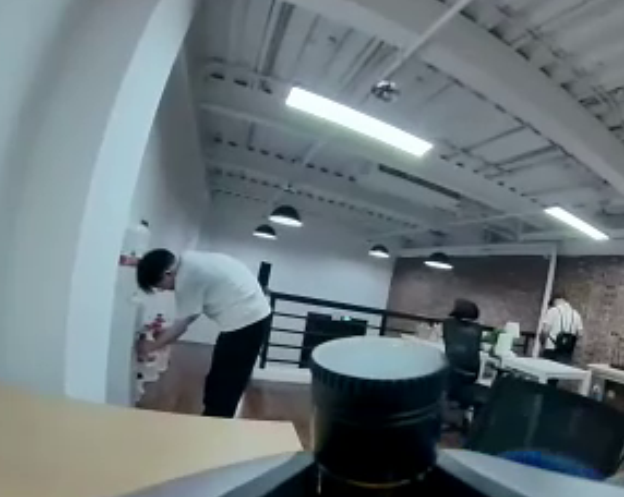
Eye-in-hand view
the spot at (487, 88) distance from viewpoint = 1860mm
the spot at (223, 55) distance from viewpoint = 2762mm
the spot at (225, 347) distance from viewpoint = 1915mm
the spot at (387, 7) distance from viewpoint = 1581mm
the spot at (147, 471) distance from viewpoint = 544mm
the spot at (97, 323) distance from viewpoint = 1305mm
